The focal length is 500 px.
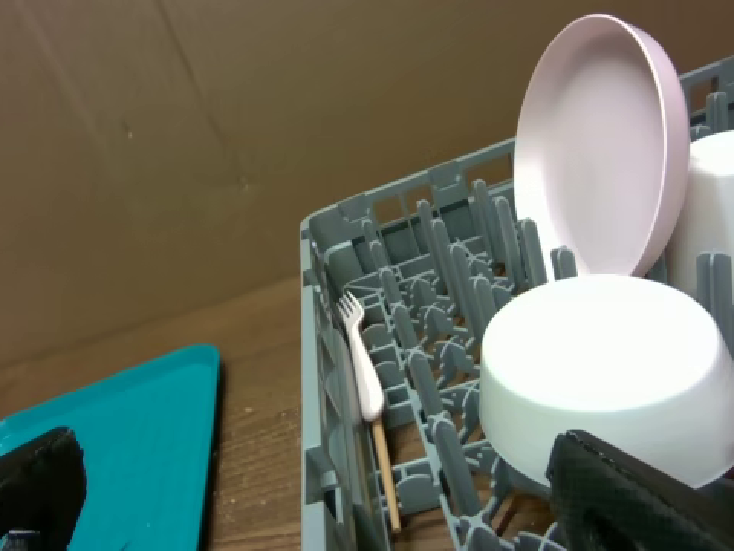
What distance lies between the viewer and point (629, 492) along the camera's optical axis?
7.7 centimetres

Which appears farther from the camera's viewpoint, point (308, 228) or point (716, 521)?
point (308, 228)

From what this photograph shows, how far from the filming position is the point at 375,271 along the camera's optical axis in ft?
1.70

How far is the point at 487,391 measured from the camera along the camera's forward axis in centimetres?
24.8

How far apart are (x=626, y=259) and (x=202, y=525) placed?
0.32 metres

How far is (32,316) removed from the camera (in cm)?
66.5

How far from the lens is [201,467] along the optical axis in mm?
364

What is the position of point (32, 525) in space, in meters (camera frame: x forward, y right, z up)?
(0.075, -0.054, -0.041)

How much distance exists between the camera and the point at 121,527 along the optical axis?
1.132 feet

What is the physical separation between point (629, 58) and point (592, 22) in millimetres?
32

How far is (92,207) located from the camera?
59.7 cm

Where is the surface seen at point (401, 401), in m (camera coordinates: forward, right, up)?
(0.359, 0.024, -0.090)

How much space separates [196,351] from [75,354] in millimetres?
269

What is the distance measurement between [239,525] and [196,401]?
16.2 centimetres

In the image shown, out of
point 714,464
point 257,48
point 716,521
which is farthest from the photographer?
point 257,48

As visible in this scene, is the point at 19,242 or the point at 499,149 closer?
the point at 499,149

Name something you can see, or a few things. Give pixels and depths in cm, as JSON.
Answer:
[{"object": "white fork", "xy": [358, 360], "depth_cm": 37.2}, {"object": "thin wooden stick", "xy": [386, 473], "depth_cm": 29.6}]

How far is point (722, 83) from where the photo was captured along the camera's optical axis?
49.1cm
